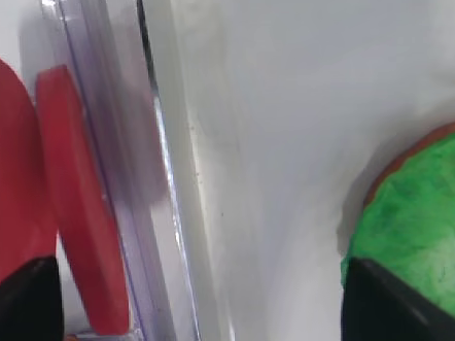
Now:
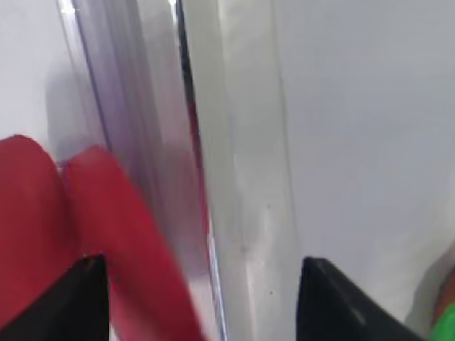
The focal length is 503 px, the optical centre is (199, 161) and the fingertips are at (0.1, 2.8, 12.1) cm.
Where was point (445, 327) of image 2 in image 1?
[364, 225]
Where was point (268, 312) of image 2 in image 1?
[220, 232]
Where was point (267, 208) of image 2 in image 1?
[214, 135]
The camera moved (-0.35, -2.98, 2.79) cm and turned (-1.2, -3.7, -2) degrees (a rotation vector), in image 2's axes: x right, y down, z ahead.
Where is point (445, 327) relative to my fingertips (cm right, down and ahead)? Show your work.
In image 1: (364, 225)
Lens distortion: small
Without the rotation = (364, 225) rotated by (1.2, 3.7, 2) degrees = (398, 222)
Disparity in y = 222 − 327 = -105 px
Pixels from centre = 222 − 161 = 61 px
Depth = (focal length × move down − pixels from centre × move ahead) / disparity = (503 × (-2.98) − 61 × 2.79) / (-105) = (-1498.94 − 170.19) / (-105) = -1669.13 / (-105) = 15.9 cm
Right of the camera = (x − centre x) × depth / focal length = (445 − 199) × 15.9 / 503 = 7.8 cm
Down from the camera = (y − centre y) × depth / focal length = (327 − 161) × 15.9 / 503 = 5.2 cm
From the fingertips = (right, down, depth) − fingertips = (7.8, 5.2, 15.9) − (0.1, 2.8, 12.1) = (7.7, 2.4, 3.8) cm
Would closing now pinch that exact spot? no
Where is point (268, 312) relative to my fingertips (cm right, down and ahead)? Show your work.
In image 1: (220, 232)
Lens distortion: small
Without the rotation = (220, 232) rotated by (1.2, 3.7, 2) degrees = (250, 223)
Disparity in y = 223 − 312 = -89 px
Pixels from centre = 223 − 161 = 62 px
Depth = (focal length × move down − pixels from centre × move ahead) / disparity = (503 × (-2.98) − 62 × 2.79) / (-89) = (-1498.94 − 172.98) / (-89) = -1671.92 / (-89) = 18.8 cm
Right of the camera = (x − centre x) × depth / focal length = (268 − 199) × 18.8 / 503 = 2.6 cm
Down from the camera = (y − centre y) × depth / focal length = (312 − 161) × 18.8 / 503 = 5.6 cm
From the fingertips = (right, down, depth) − fingertips = (2.6, 5.6, 18.8) − (0.1, 2.8, 12.1) = (2.5, 2.8, 6.7) cm
Would closing now pinch that exact spot? no
